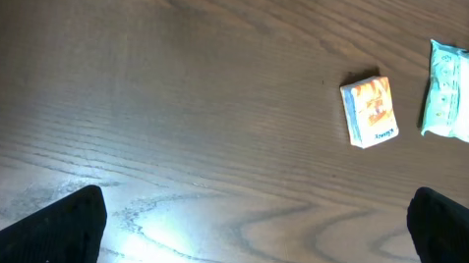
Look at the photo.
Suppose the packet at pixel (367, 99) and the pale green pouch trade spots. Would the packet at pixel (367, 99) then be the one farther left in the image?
No.
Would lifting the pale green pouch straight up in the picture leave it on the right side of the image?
Yes.
